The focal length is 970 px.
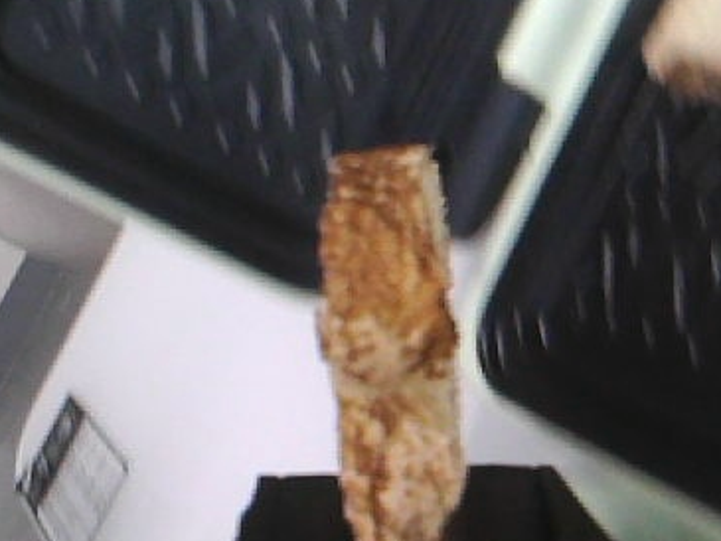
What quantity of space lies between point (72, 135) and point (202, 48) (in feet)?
0.136

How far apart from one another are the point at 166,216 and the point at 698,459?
146mm

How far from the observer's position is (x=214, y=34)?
0.263 meters

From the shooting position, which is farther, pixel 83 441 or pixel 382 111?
pixel 83 441

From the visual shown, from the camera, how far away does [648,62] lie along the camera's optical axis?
277 mm

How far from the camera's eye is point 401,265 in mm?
105

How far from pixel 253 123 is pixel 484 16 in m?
0.078

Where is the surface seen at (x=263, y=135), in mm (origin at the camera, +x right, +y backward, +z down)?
(-27, -272, -38)

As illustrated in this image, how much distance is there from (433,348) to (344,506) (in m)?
0.021

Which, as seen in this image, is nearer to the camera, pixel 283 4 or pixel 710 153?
pixel 710 153

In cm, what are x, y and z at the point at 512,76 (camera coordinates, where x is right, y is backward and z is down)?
(4.6, -29.4, -5.9)

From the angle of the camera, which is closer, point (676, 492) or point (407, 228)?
point (407, 228)

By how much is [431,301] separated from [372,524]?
2.4 centimetres

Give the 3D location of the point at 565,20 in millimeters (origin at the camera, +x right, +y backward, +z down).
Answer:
(63, -297, -76)

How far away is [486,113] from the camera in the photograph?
0.293 m

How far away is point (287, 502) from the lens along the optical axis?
0.110 m

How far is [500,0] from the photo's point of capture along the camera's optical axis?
291mm

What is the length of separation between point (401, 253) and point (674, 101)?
0.606ft

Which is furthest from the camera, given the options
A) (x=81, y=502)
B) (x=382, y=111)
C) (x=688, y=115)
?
(x=81, y=502)

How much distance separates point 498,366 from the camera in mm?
272

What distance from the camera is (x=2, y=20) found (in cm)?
24.0

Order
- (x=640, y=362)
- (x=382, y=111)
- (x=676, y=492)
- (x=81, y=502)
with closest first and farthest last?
(x=676, y=492) → (x=640, y=362) → (x=382, y=111) → (x=81, y=502)

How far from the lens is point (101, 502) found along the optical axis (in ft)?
1.790
